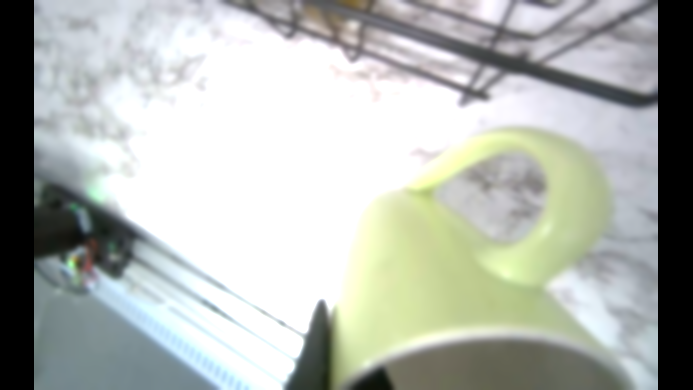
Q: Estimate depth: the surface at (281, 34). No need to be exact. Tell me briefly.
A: The depth of the surface at (281, 34) is 247 mm.
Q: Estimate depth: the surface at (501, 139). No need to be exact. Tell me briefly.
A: From the lens, the surface at (501, 139) is about 70 mm away.
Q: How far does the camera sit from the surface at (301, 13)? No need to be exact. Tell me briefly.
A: Along the camera's viewing axis, the surface at (301, 13) is 241 mm out.
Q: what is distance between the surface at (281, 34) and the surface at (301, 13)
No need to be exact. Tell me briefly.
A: A string stretched from the surface at (281, 34) to the surface at (301, 13) would measure 30 mm.
